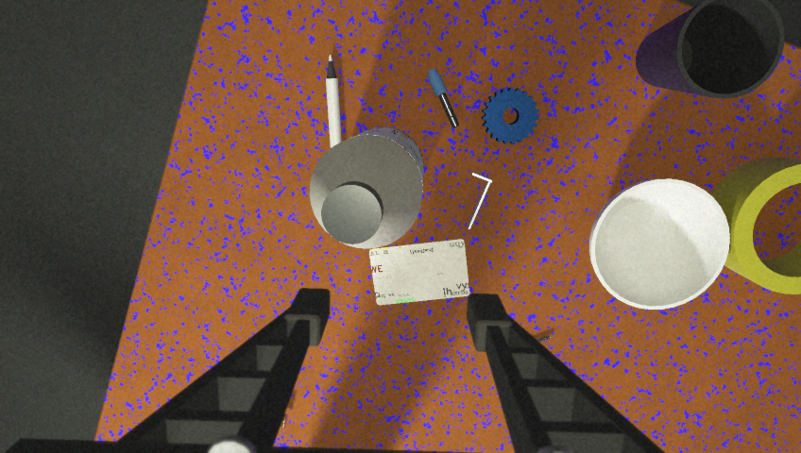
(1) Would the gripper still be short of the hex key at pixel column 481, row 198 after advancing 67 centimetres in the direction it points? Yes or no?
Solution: no
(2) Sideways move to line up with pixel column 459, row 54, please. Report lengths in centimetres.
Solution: 4.6 centimetres to the right
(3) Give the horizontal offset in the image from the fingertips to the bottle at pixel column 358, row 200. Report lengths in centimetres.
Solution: 2.1 centimetres to the left
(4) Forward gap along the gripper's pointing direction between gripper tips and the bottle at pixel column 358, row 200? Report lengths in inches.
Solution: 5.5 inches
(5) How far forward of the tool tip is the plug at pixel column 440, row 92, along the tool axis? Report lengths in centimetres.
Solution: 33.9 centimetres
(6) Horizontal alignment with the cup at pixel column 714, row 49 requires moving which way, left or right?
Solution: right
